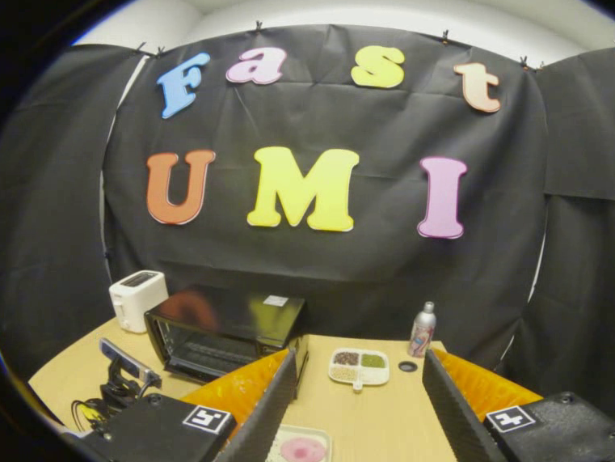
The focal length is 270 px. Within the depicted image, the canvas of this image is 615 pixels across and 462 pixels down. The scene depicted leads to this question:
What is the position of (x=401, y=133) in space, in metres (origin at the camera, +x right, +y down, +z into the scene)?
(0.289, -0.373, 0.751)

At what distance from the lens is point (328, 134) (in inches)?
31.19

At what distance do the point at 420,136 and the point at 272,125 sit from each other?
0.495 m

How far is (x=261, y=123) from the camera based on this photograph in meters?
0.821

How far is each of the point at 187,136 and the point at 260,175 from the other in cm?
36.2

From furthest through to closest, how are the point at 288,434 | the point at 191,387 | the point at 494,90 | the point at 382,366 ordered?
the point at 494,90 → the point at 382,366 → the point at 191,387 → the point at 288,434

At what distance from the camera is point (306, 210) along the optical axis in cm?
81.5

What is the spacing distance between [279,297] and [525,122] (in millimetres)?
1126

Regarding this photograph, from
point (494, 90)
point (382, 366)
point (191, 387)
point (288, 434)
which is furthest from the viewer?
point (494, 90)

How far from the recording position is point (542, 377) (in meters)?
0.434

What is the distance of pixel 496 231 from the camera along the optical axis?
693 mm

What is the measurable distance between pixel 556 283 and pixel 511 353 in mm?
383

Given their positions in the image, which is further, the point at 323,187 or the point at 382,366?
the point at 323,187

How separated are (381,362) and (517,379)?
0.617 meters

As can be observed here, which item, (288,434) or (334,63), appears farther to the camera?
(334,63)

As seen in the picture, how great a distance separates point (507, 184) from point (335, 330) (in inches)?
33.02

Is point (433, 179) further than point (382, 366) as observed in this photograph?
Yes

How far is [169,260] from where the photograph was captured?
0.889 m

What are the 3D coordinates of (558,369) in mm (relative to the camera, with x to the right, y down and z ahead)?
(750, 475, 378)

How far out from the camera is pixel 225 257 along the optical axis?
855mm

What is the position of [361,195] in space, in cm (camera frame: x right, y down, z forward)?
(16.4, -12.6, 78.0)

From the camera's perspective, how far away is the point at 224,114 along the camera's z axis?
32.50 inches

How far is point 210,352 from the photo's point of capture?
56.6cm
